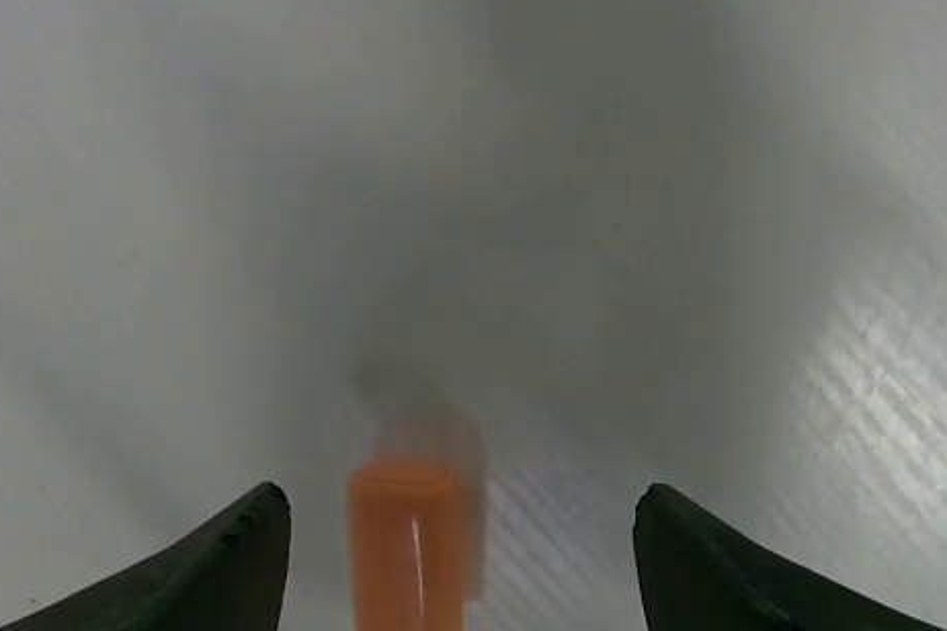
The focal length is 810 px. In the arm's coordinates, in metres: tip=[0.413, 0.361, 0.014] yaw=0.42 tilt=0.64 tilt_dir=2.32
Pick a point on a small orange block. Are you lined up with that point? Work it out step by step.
Small orange block: pixel (408, 525)
Spot straight below the gripper: (485, 464)
Error right in the image ≈ -0.013 m
Error up in the image ≈ -0.009 m
Image right, in the arm's axes = (cos(yaw), sin(yaw)) = (cos(0.42), sin(0.42)) = (0.913, 0.408)
Image up, in the arm's axes = (-sin(yaw), cos(yaw)) = (-0.408, 0.913)
Move = error right * image right + error up * image up = -0.013 * (0.913, 0.408) + (-0.009) * (-0.408, 0.913) = (-0.008, -0.014) m
Goal = tip + move = (0.413, 0.361) + (-0.008, -0.014) = (0.405, 0.347) m
Length of the move = sqrt((-0.008)^2 + (-0.014)^2) = 0.016 m
Lined up (within 0.02 m)? 0.016 < 0.02, so yes
